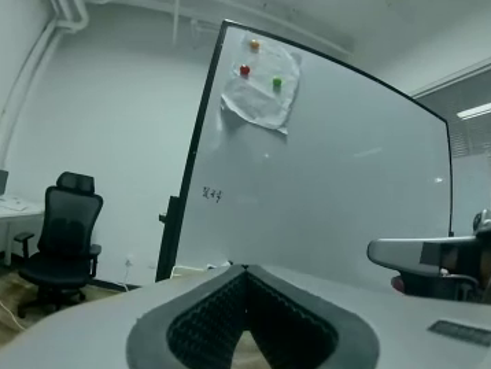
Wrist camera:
width of the paper sheet seen at <251, 95>: 21 centimeters
lens-to-whiteboard seen at <357, 170> distance: 63 centimeters
the paper sheet seen at <251, 95> depth (from camera): 57 centimeters
